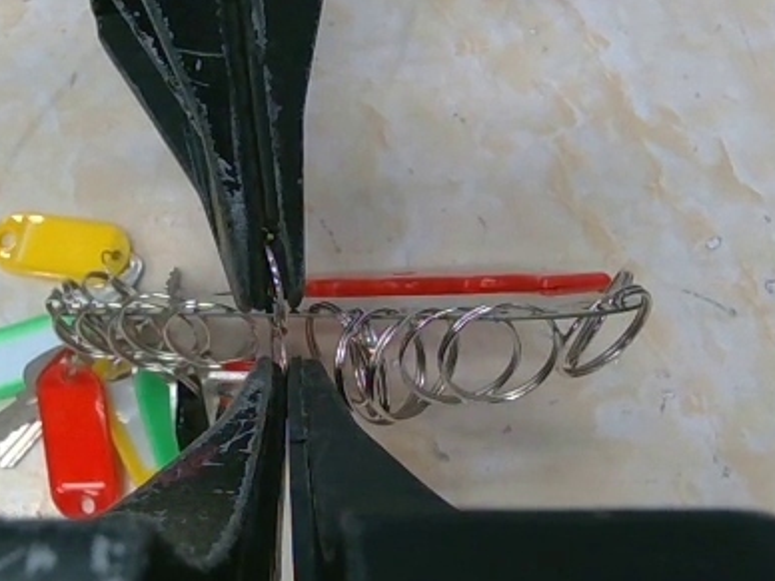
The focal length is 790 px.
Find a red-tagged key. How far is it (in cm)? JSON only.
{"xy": [84, 478], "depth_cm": 22.9}
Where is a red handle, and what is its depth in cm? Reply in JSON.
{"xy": [400, 284], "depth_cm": 25.8}
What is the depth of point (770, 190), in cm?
27.6
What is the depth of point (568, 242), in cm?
26.7
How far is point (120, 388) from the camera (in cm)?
23.5
